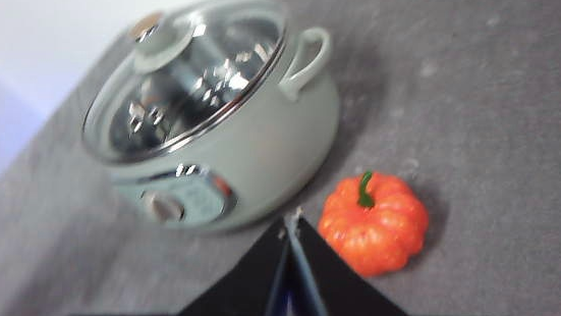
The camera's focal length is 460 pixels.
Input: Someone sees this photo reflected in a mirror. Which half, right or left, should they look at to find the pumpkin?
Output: left
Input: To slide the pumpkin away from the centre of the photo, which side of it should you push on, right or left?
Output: left
